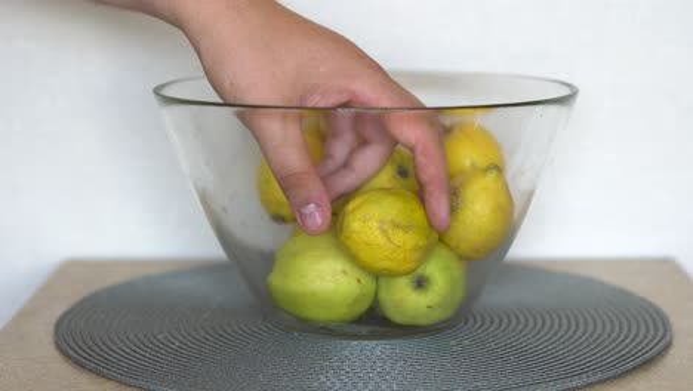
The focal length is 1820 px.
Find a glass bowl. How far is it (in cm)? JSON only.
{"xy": [267, 231], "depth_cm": 108.1}
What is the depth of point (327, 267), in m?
1.06
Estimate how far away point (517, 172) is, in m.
1.08
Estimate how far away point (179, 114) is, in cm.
108.0
